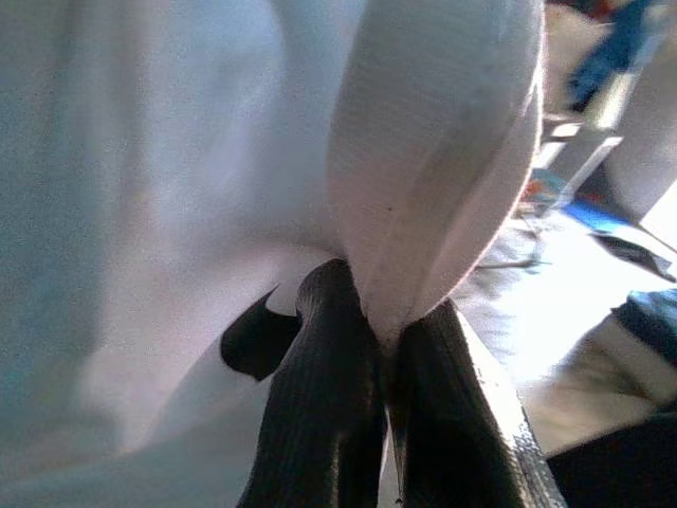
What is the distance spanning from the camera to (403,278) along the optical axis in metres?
0.062

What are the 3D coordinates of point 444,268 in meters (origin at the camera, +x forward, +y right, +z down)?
(0.061, 0.015, 0.003)

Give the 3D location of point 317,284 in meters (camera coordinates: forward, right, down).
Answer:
(0.071, -0.003, 0.006)

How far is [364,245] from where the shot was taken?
0.207 feet

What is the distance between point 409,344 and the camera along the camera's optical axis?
0.062 metres

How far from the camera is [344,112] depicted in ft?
0.209

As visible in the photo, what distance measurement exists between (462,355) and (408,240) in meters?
0.018

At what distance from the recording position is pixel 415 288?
0.204 ft

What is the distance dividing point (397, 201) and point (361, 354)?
0.022 metres

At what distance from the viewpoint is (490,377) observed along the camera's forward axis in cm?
6.0

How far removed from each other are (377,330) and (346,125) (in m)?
0.031

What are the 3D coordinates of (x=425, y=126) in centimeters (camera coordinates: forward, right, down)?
(5.8, 1.2, -1.6)

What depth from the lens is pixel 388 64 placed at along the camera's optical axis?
0.060 metres

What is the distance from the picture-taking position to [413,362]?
61mm

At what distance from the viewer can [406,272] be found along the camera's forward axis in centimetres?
6.1
